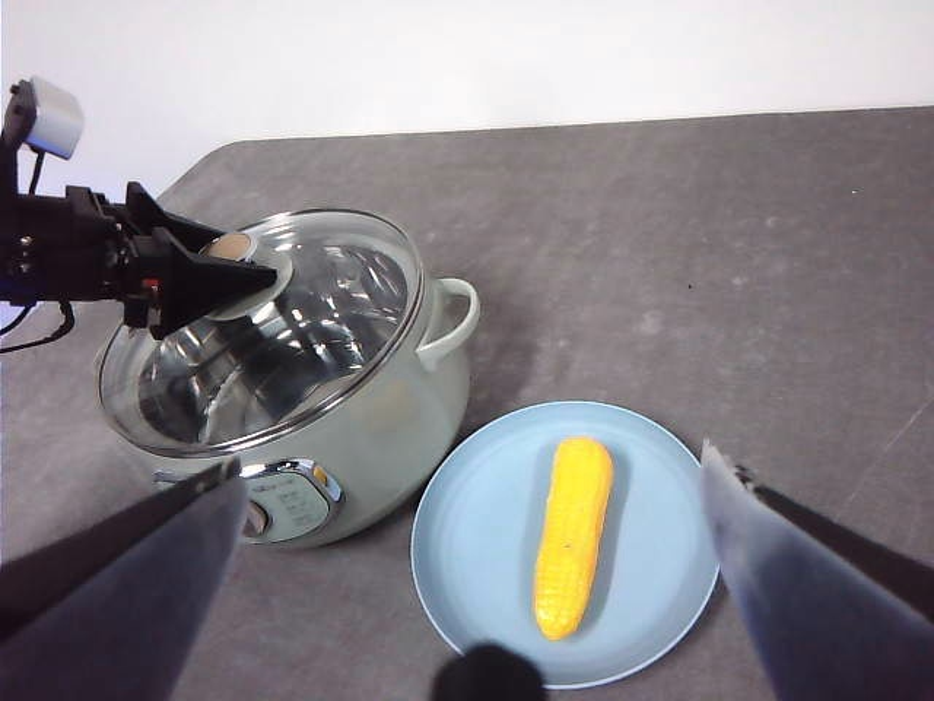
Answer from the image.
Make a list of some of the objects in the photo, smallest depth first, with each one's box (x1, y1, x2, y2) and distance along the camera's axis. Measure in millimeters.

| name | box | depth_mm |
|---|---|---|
| electric cooking pot | [98, 210, 479, 546] | 400 |
| yellow toy corn | [534, 437, 613, 640] | 423 |
| blue plate | [412, 402, 718, 688] | 459 |

